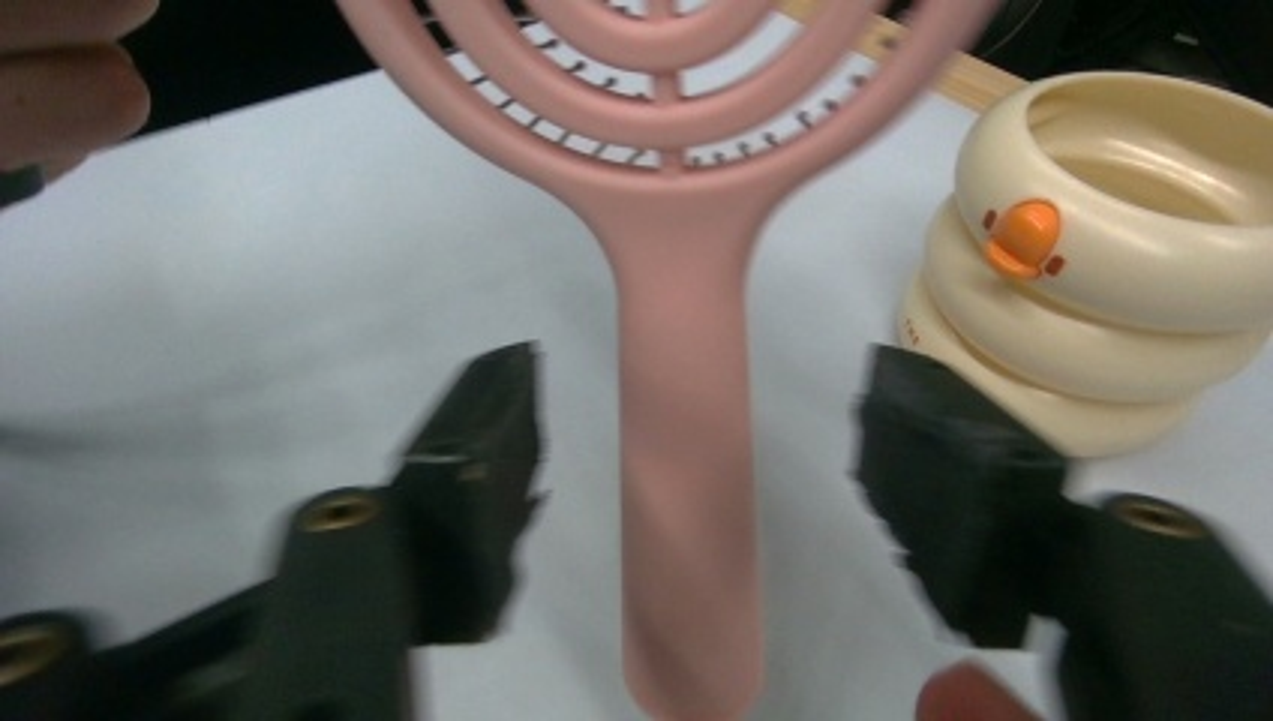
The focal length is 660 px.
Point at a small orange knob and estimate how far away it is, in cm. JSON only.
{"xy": [1028, 226], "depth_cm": 17.5}
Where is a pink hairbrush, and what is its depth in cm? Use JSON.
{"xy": [674, 211], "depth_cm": 10.0}
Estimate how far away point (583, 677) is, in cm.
18.7
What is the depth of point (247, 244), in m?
0.316
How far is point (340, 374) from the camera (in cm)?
26.2
